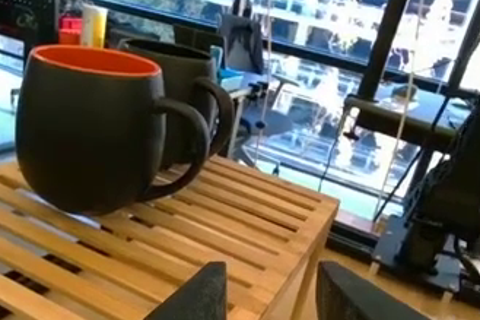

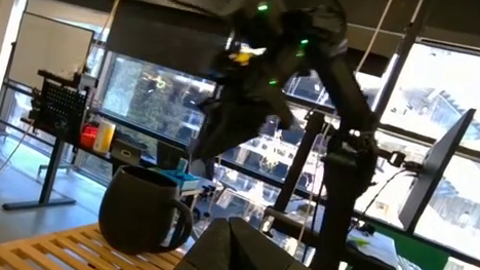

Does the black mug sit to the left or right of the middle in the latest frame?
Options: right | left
left
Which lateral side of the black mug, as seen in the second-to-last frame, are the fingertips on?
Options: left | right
right
